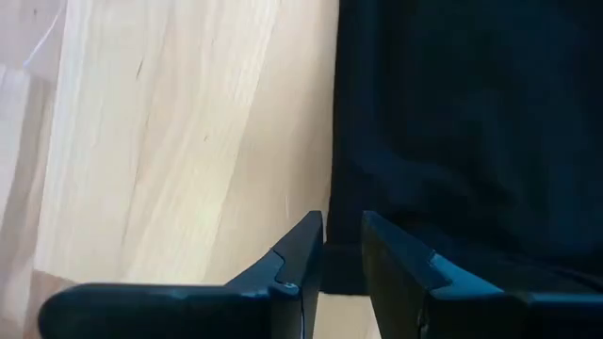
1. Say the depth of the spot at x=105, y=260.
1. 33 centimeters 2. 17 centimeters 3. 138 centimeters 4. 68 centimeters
2
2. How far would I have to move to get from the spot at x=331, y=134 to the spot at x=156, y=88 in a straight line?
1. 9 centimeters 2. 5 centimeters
1
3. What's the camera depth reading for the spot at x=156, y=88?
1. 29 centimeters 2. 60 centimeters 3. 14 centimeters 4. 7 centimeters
3
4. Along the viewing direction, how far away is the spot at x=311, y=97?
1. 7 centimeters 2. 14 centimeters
2
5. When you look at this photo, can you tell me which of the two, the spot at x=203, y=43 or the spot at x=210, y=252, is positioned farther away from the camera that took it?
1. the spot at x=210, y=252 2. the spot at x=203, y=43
1
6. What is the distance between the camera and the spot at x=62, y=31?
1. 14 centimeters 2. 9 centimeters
1
